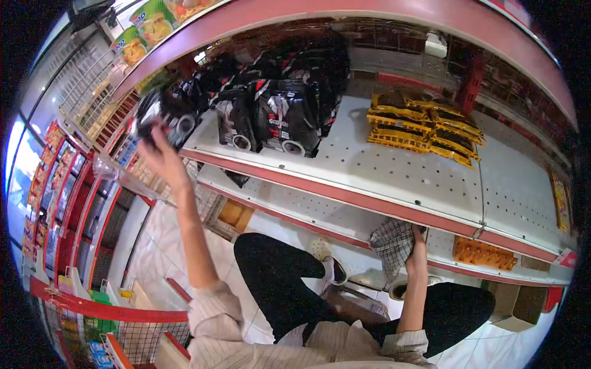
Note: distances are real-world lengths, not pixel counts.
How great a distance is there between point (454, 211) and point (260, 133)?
0.320 meters

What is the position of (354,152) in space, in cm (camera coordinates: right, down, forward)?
(9.0, -5.5, 27.7)

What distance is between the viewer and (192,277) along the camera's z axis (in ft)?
1.012

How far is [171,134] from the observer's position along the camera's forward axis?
256 millimetres

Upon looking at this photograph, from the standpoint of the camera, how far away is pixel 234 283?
98.6cm

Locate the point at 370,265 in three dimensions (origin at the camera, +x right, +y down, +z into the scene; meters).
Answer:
(0.346, 0.355, 0.782)

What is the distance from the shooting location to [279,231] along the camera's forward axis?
939 mm

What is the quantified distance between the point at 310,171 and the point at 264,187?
362 mm

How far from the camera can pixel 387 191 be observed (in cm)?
23.8

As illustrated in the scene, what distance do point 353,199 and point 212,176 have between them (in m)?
0.589

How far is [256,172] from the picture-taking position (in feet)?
1.052

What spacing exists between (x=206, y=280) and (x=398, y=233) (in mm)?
422

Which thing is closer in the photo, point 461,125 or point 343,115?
point 461,125

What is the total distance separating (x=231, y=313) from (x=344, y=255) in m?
0.671

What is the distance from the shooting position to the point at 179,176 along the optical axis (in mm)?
266

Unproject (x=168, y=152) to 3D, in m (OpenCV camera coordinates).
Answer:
(-0.210, -0.060, 0.257)

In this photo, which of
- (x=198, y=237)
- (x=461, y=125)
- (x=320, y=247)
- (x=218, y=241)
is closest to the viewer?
(x=461, y=125)

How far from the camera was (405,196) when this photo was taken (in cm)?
22.7

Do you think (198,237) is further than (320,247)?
No

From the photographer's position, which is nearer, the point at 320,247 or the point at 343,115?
the point at 343,115

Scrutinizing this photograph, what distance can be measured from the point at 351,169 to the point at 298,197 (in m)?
0.318

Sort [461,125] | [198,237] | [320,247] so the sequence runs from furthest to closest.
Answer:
[320,247] → [198,237] → [461,125]

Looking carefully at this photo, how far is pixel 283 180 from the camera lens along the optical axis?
0.302 m
